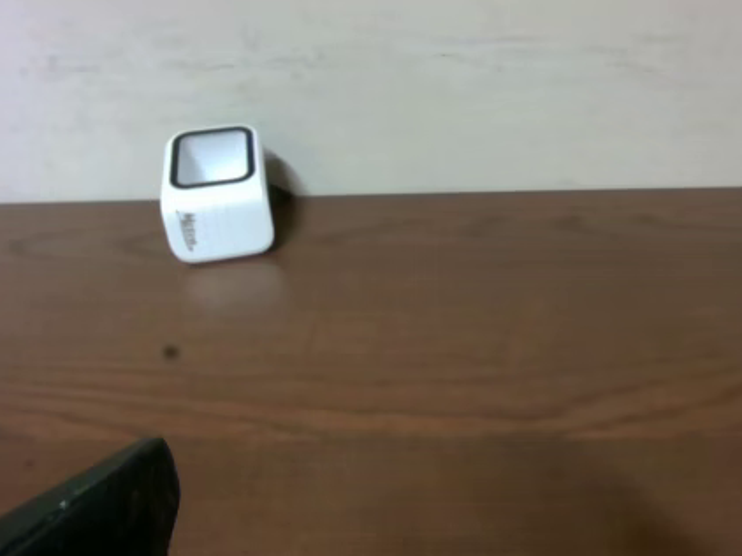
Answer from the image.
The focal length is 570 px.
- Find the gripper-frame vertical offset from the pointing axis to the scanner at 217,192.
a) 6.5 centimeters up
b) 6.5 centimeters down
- b
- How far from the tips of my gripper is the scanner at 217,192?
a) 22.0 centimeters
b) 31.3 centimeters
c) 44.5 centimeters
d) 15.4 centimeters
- c
